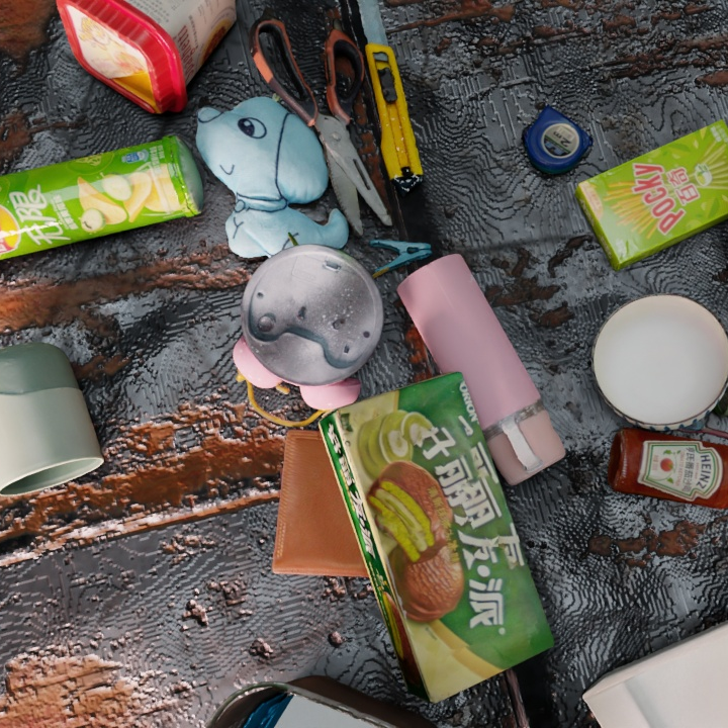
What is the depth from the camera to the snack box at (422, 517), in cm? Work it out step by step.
Edges: (388, 391), (488, 678)
True size across the line of sight: about 24.5 cm
Apparent size = sqrt((488 - 388)^2 + (678 - 391)^2) = 304 px
Focal length: about 930 px
Distance = focal length * true size / apparent size = 930 * 24.5 / 304 = 75.0 cm
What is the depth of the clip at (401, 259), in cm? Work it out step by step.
Edges: (372, 274), (431, 245)
True size across the line of sight: about 5.9 cm
Apparent size = sqrt((431 - 372)^2 + (274 - 245)^2) = 66 px
Distance = focal length * true size / apparent size = 930 * 5.9 / 66 = 83.1 cm
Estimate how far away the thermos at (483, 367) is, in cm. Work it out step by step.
Edges: (423, 265), (540, 471)
True size across the line of sight: about 20.1 cm
Apparent size = sqrt((540 - 423)^2 + (471 - 265)^2) = 237 px
Distance = focal length * true size / apparent size = 930 * 20.1 / 237 = 78.9 cm
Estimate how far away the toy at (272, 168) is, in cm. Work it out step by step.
Edges: (243, 101), (290, 246)
True size across the line of sight: about 13.6 cm
Apparent size = sqrt((290 - 243)^2 + (246 - 101)^2) = 152 px
Distance = focal length * true size / apparent size = 930 * 13.6 / 152 = 83.2 cm
